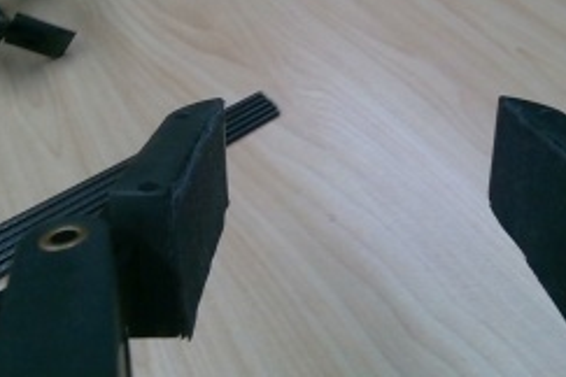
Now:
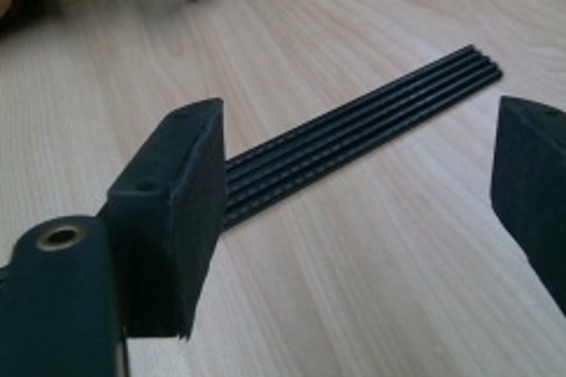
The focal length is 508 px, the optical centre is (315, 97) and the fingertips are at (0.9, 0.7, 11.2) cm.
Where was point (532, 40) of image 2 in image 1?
[305, 86]
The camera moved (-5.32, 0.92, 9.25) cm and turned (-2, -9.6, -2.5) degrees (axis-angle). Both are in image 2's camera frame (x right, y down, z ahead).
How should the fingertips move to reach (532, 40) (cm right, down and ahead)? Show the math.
Same point in image 1: (305, 86)
Lens distortion: small
With the camera's turn undone = (305, 86) rotated by (2, 9.6, 2.5) degrees = (392, 69)
Parallax in x = 392 - 532 = -140 px
Pixels from centre = 392 - 315 = 77 px
Depth = (focal length * move right - pixels from centre * move ahead) / parallax = (508 * (-5.32) - 77 * 9.25) / (-140) = (-2702.56 - 712.25) / (-140) = -3414.81 / (-140) = 24.4 cm
Right of the camera = (x - centre x) * depth / focal length = (532 - 315) * 24.4 / 508 = 10.4 cm
Down from the camera = (y - centre y) * depth / focal length = (40 - 97) * 24.4 / 508 = -2.7 cm
Offset = (right, down, depth) - fingertips = (10.4, -2.7, 24.4) - (0.9, 0.7, 11.2) = (9.5, -3.4, 13.2) cm
If I closed now, would that point be between the fingertips? no
